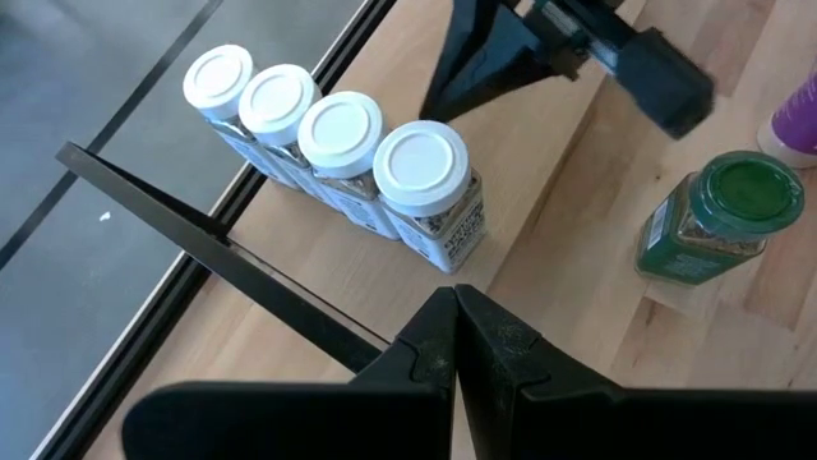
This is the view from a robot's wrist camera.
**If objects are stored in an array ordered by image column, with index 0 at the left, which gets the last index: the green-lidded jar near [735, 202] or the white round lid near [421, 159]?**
the green-lidded jar

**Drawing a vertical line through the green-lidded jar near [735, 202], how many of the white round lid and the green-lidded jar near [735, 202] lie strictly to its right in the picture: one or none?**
none

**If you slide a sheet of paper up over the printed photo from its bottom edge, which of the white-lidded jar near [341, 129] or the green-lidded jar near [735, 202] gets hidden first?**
the green-lidded jar

